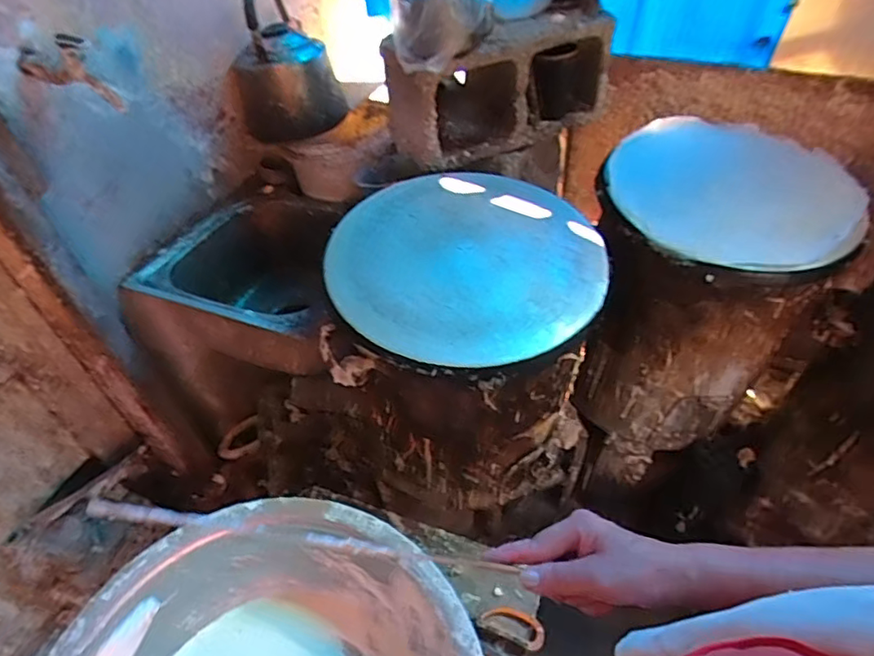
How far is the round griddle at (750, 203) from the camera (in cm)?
90.7
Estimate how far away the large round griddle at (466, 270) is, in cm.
77.9
